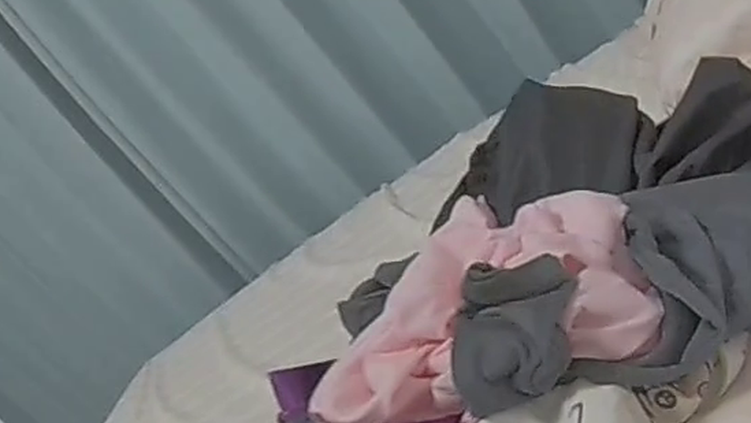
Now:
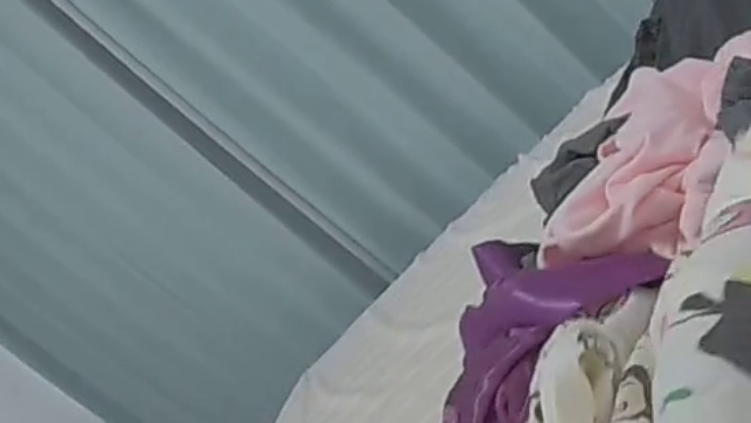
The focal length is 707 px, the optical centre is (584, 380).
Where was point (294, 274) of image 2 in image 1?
[150, 257]
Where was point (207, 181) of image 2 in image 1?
[71, 149]
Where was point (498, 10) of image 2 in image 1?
[387, 26]
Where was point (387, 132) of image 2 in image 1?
[259, 130]
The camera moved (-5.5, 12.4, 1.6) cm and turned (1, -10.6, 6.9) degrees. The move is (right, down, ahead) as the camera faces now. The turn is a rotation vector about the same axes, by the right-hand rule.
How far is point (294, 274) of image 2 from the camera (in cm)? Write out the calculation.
Same point in image 1: (150, 257)
Lens distortion: too large to triangulate
Depth ≈ 196.8 cm
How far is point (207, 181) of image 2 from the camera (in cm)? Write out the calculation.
Same point in image 1: (71, 149)
Lens distortion: too large to triangulate
Depth ≈ 179.1 cm
